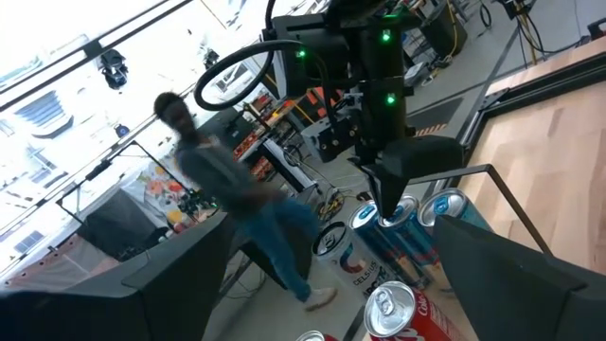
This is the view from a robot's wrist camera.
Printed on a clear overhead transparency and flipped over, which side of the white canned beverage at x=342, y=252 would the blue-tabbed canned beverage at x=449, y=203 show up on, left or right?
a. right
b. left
b
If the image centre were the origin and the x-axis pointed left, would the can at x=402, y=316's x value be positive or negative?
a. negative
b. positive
a
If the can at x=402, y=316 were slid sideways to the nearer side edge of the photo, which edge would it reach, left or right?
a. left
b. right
b
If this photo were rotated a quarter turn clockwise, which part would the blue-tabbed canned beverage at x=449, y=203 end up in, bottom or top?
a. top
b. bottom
b
